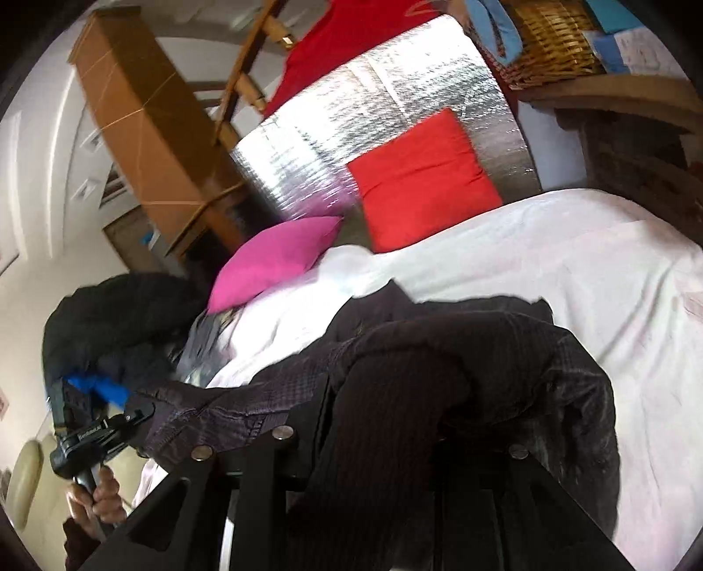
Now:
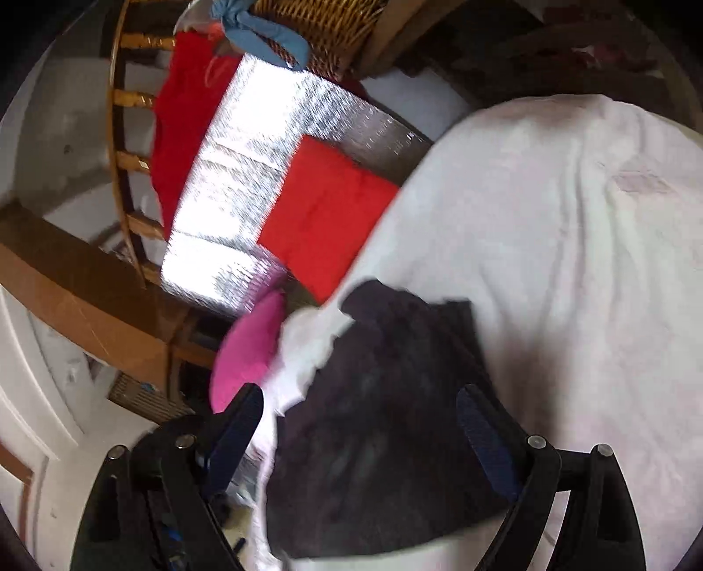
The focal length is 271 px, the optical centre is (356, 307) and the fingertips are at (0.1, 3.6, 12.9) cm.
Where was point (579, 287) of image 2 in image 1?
[639, 342]
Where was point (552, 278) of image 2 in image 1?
[621, 328]
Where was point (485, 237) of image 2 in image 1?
[577, 277]
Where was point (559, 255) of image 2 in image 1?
[631, 318]
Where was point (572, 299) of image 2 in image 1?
[631, 347]
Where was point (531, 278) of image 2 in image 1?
[606, 320]
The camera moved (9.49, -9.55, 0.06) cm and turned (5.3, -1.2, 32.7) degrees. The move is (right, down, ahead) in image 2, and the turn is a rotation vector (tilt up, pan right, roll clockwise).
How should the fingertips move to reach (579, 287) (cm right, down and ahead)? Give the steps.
Same point in image 1: (639, 342)
Lens distortion: too large to triangulate
Depth ≈ 15.6 cm
Right of the camera ≈ 17.3 cm
Down from the camera ≈ -1.6 cm
Offset = (right, down, depth) − fingertips = (17.3, -1.6, 15.6) − (0.1, 3.6, 12.9) = (17.2, -5.2, 2.7) cm
Would the fingertips close on that exact spot? no
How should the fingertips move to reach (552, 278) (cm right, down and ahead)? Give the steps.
Same point in image 1: (621, 328)
Lens distortion: too large to triangulate
Depth ≈ 18.5 cm
Right of the camera ≈ 16.7 cm
Down from the camera ≈ -2.5 cm
Offset = (right, down, depth) − fingertips = (16.7, -2.5, 18.5) − (0.1, 3.6, 12.9) = (16.6, -6.1, 5.6) cm
Would the fingertips close on that exact spot? no
